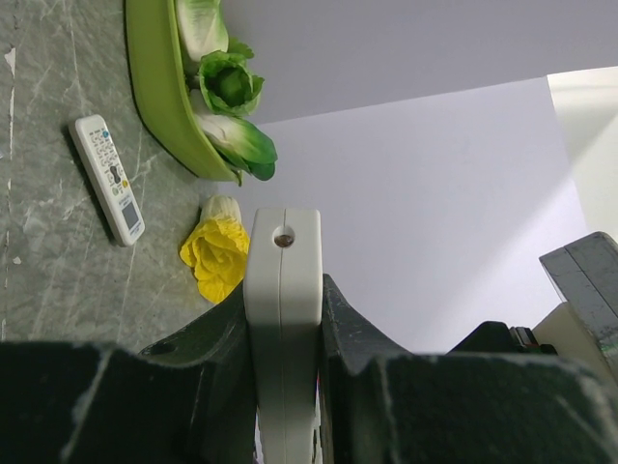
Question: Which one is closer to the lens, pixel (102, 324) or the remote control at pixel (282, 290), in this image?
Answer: the remote control at pixel (282, 290)

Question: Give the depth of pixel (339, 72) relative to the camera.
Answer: 85.6 cm from the camera.

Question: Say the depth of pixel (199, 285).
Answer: It's roughly 64.7 cm from the lens.

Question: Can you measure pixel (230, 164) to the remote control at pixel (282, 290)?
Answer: Looks like 60.7 cm.

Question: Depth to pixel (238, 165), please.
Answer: Somewhere near 66.4 cm.

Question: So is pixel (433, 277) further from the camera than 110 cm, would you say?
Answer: no

